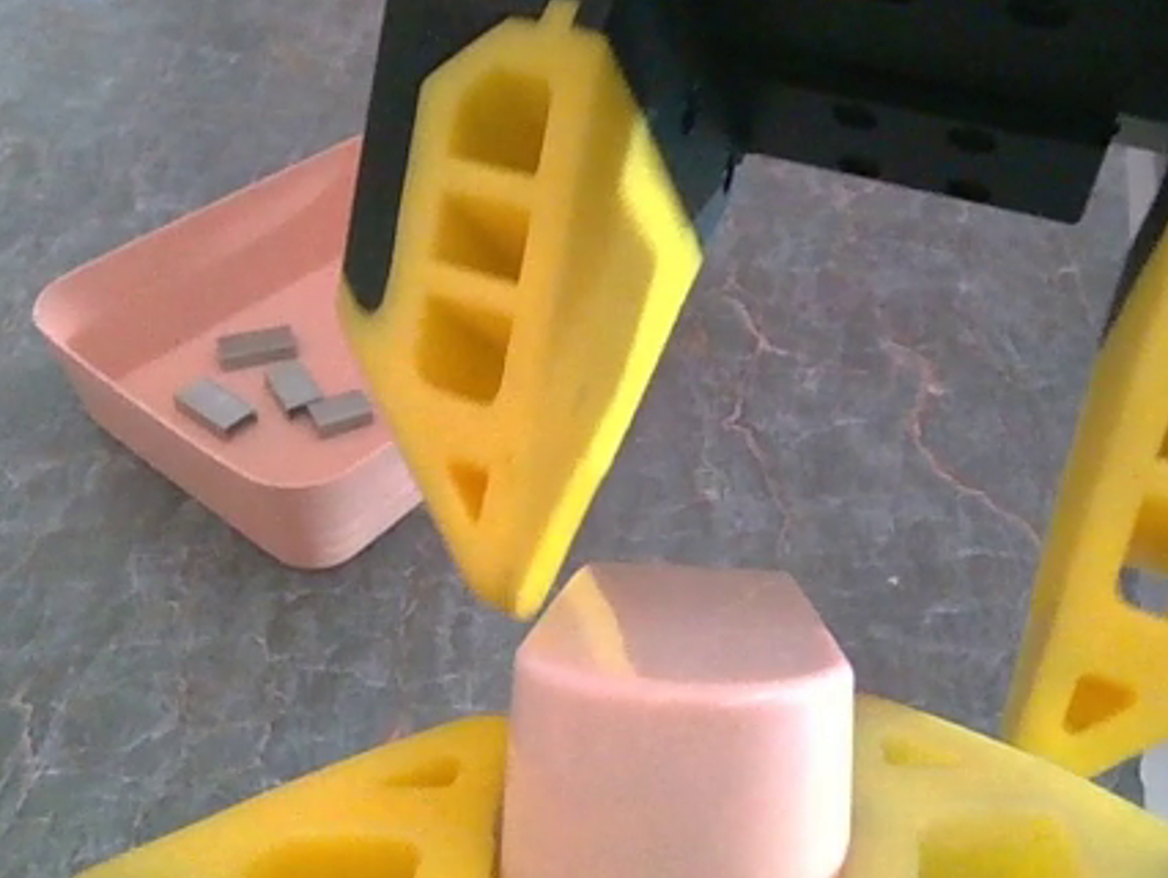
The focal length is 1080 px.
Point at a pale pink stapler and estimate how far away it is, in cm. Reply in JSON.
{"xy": [684, 662], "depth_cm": 6.6}
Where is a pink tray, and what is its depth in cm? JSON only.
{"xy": [324, 511], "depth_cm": 29.4}
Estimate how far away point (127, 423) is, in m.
0.319
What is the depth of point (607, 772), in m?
0.061
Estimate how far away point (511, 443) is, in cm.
11.4
